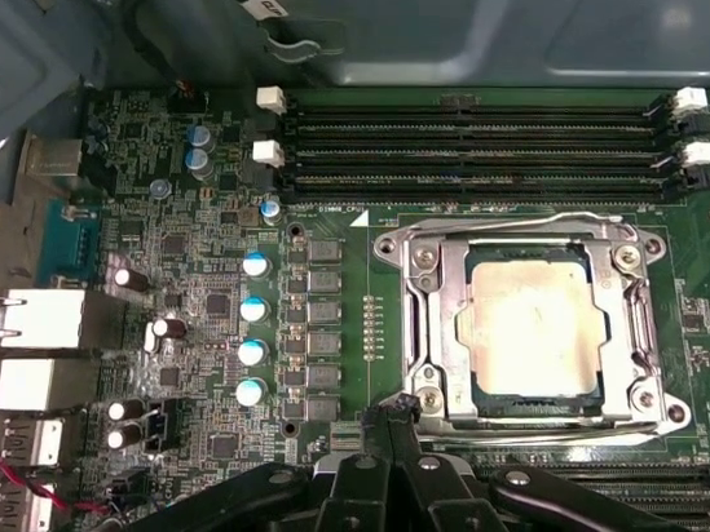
true width of the cpu	4.9 centimeters
